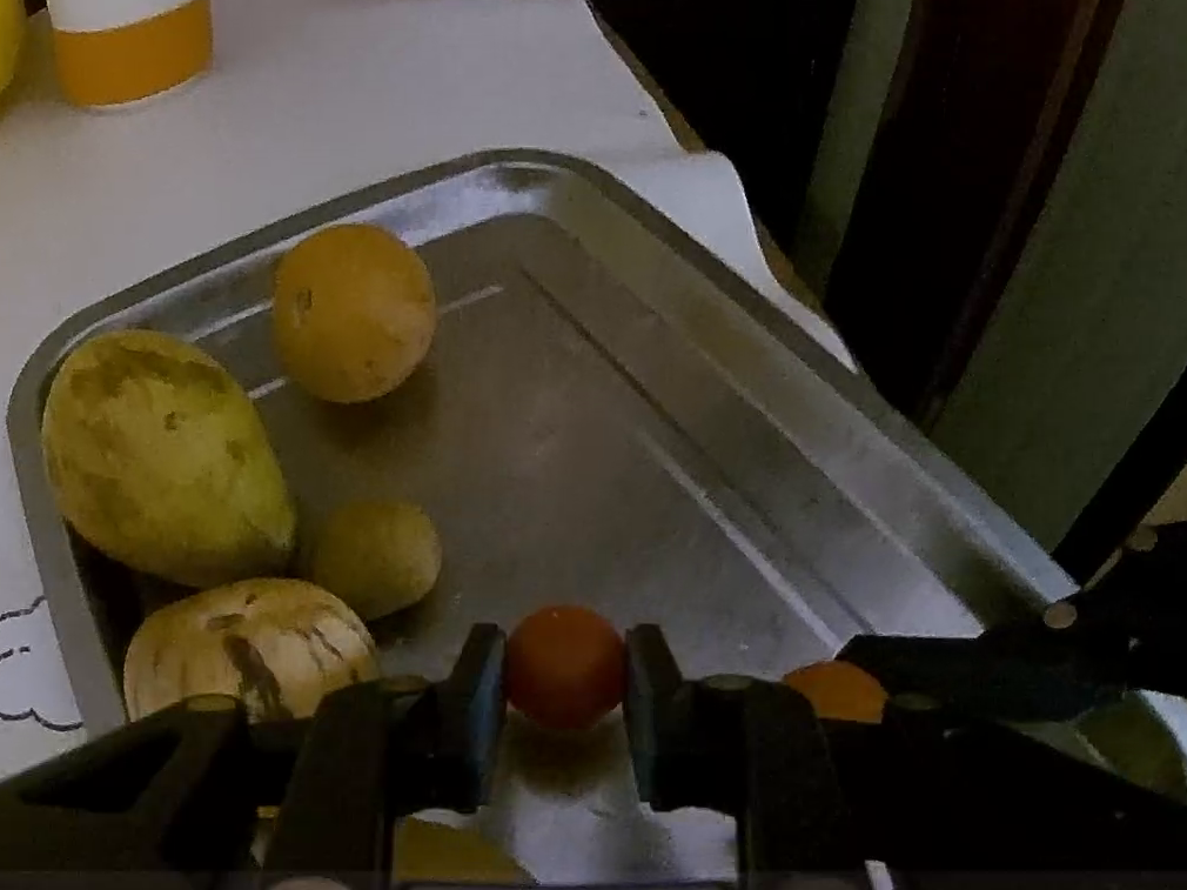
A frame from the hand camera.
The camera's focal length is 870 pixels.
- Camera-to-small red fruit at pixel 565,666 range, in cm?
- 15.3 centimeters.
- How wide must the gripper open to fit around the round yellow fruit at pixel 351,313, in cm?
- 4.4 centimeters.
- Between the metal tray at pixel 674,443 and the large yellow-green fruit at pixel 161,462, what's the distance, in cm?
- 12.9 centimeters.
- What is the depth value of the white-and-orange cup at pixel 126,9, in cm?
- 31.3 centimeters.
